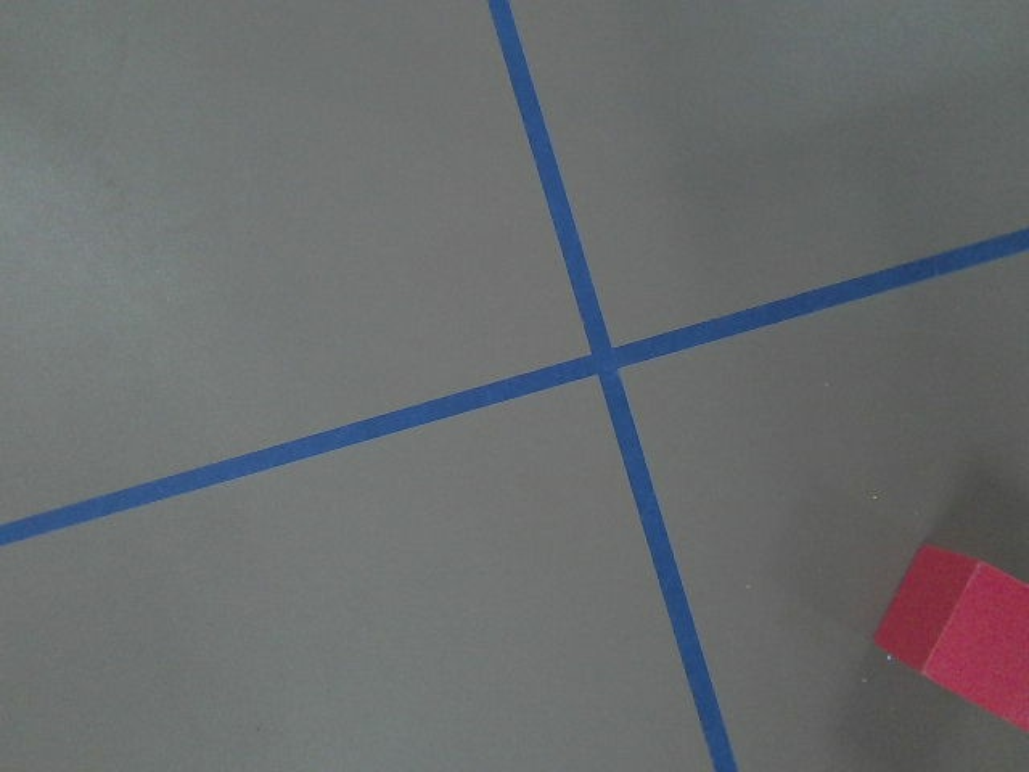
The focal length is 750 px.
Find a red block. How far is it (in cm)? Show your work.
Location: (955, 623)
Edges: (949, 687), (1007, 574)
Apparent span = √((1007 - 949)² + (687 - 574)²) = 127 px
True span ≈ 5.0 cm
Distance from the camera = focal length × true span / apparent span = 750 × 5.0 / 127 = 29.5 cm
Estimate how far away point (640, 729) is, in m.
0.346
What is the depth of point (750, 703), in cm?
34.3
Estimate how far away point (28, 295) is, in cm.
38.0
